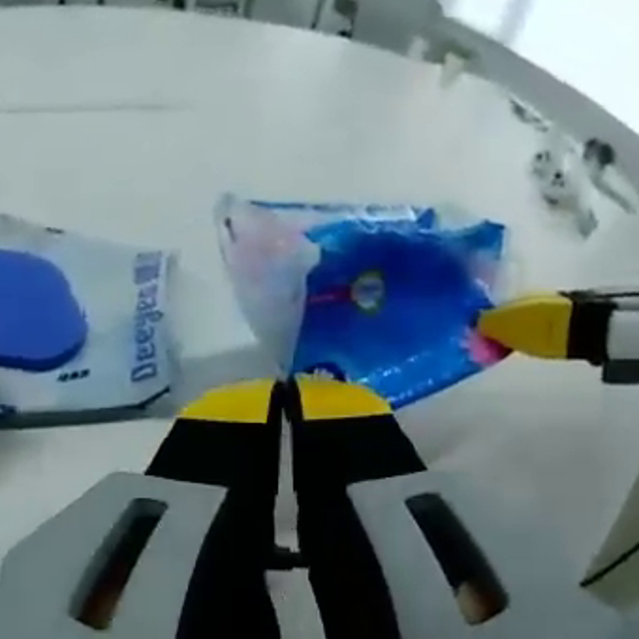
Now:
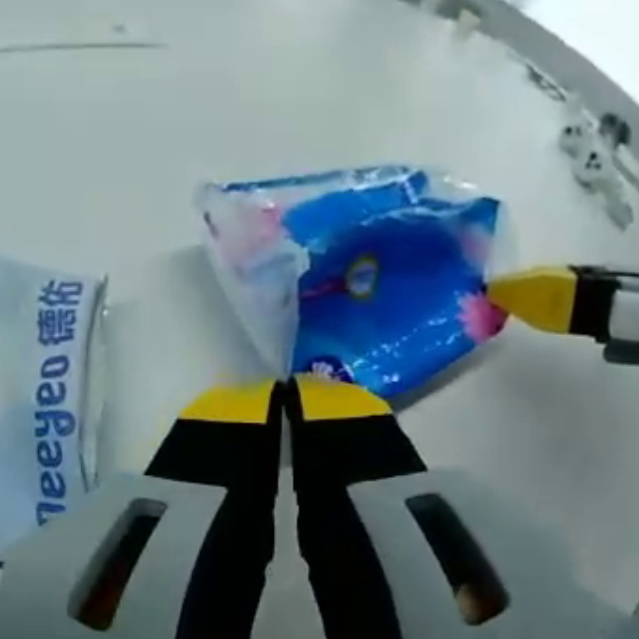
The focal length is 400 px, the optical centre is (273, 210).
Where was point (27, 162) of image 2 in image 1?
[104, 188]
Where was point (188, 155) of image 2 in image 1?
[218, 185]
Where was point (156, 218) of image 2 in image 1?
[200, 224]
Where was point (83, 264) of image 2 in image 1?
[154, 249]
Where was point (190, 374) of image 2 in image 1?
[227, 312]
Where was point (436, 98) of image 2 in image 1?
[413, 138]
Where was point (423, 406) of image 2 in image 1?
hidden
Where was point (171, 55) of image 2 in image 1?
[197, 113]
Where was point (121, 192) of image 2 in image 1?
[174, 208]
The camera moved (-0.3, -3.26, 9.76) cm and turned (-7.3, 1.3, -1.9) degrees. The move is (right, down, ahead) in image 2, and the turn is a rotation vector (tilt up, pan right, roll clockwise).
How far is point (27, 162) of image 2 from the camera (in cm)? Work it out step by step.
Match in image 1: (104, 188)
Lens distortion: too large to triangulate
Depth by eye ~ 18.6 cm
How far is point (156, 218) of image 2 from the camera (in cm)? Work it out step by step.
Match in image 1: (200, 224)
Lens distortion: small
With the camera's turn undone = (200, 224) rotated by (7.3, -1.3, 1.9) degrees = (191, 170)
Shift in y = 170 - 218 = -48 px
Pixels from centre = 170 - 210 = -40 px
Depth = (focal length * move down - pixels from centre * move ahead) / shift = (400 * (-3.26) - (-40) * 9.76) / (-48) = (-1304 - (-390.4)) / (-48) = -913.6 / (-48) = 19.0 cm
